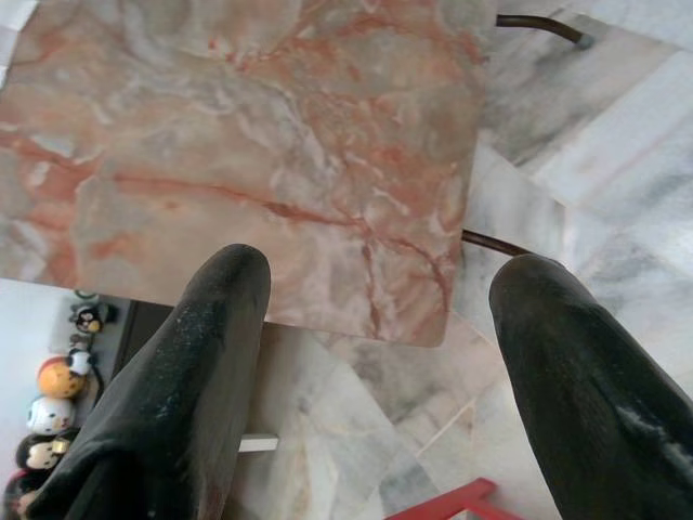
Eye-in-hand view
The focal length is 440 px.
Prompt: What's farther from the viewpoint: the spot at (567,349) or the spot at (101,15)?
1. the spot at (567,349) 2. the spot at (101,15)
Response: 2. the spot at (101,15)

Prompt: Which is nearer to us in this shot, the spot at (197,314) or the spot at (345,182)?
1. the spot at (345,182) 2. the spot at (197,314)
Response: 2. the spot at (197,314)

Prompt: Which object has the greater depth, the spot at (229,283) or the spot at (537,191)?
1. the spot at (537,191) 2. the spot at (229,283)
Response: 1. the spot at (537,191)

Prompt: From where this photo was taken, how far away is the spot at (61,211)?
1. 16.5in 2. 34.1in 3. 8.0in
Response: 1. 16.5in

